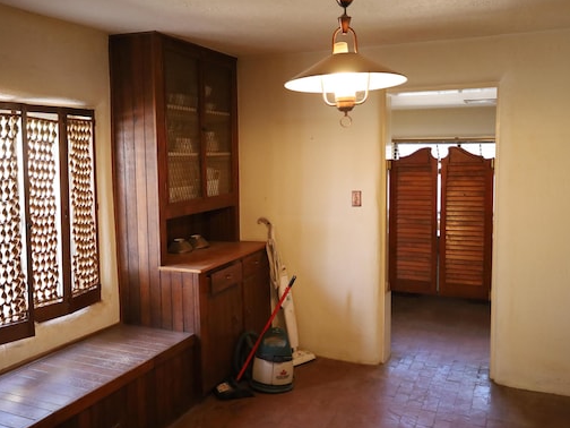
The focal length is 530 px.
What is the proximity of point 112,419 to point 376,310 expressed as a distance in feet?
6.68

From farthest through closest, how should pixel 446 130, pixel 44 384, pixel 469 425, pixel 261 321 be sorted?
1. pixel 446 130
2. pixel 261 321
3. pixel 469 425
4. pixel 44 384

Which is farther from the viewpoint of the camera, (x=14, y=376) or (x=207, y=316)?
(x=207, y=316)

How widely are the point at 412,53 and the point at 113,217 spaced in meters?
2.32

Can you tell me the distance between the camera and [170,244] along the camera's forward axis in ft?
12.3

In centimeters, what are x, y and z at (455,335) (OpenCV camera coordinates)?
(150, 107, 466)

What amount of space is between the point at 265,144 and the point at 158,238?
1.27 m

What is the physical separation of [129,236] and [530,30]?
288 cm

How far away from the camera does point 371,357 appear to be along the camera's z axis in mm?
3993

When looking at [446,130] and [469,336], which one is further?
[446,130]

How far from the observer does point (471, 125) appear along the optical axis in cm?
592

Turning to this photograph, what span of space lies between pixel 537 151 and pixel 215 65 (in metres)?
2.31

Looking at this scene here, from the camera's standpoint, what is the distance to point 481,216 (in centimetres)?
532

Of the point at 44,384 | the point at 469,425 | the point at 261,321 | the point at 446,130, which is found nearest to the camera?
the point at 44,384

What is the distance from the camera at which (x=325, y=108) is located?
12.9 ft

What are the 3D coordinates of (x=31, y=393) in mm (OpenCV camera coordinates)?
(-1188, 838, 2473)

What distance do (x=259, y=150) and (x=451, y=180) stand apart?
2.28 m

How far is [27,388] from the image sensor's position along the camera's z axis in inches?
99.2

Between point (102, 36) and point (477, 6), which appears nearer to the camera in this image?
point (477, 6)

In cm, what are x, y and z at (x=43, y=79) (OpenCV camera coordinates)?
(-133, -74, 288)

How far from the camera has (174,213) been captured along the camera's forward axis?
136 inches

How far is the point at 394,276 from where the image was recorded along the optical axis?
5739 millimetres

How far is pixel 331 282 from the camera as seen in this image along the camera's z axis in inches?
160
